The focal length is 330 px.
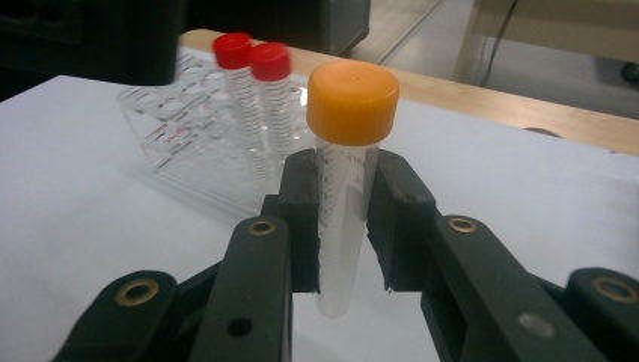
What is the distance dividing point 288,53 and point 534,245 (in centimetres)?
20.7

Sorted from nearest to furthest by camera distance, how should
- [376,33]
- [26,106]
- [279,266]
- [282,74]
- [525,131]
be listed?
[279,266], [282,74], [525,131], [26,106], [376,33]

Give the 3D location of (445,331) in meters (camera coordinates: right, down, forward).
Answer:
(0.027, 0.032, 0.069)

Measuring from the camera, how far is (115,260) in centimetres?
22.6

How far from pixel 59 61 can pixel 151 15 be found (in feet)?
0.068

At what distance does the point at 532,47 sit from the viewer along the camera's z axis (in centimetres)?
198.3

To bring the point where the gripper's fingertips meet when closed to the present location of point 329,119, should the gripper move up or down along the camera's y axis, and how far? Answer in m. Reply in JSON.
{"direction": "up", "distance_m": 0.019}

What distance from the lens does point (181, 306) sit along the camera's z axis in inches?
2.40

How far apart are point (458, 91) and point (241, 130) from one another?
0.311m

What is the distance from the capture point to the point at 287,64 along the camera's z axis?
158 mm

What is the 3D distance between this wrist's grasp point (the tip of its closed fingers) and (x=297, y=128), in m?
0.104

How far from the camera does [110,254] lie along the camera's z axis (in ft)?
0.753

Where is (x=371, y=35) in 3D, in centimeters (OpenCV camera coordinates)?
(34.3, -95.3, 214.2)

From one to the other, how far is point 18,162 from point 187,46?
29.6 cm

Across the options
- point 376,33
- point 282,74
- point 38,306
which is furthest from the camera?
point 376,33

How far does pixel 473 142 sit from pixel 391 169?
0.250 meters

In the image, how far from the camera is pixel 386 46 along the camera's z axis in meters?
2.018

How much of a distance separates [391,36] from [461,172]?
81.96 inches

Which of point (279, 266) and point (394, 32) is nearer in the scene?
point (279, 266)

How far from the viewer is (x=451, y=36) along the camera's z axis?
2107 mm

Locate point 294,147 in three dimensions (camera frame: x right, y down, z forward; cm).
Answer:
(-1.5, -2.0, 19.6)

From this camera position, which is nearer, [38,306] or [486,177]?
[38,306]

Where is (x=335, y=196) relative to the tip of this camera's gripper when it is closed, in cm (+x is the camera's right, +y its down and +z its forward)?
(-0.5, -0.3, -2.9)

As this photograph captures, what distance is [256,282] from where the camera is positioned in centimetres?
5.6

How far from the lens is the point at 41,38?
0.208 ft

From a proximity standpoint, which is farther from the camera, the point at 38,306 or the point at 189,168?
the point at 189,168

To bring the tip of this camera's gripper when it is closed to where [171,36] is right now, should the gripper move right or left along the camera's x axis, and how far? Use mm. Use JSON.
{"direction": "left", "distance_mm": 42}
